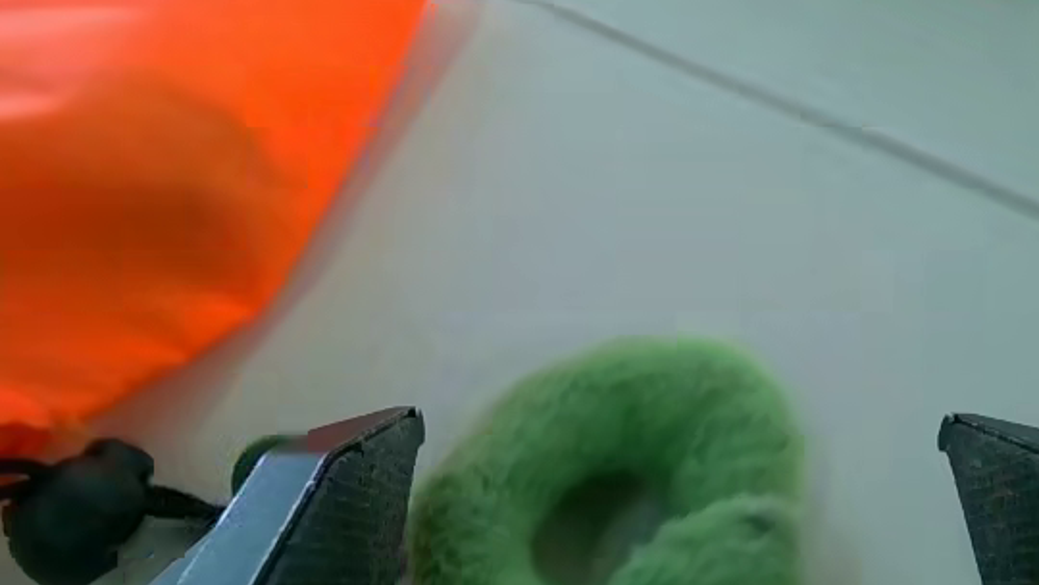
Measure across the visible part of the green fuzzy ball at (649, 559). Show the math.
Real size ≈ 5.3 cm
Edges: (412, 559), (797, 559)
Size in pixels = 797 − 412 = 385 px
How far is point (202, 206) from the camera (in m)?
0.136
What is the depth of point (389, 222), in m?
0.166
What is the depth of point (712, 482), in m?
0.115
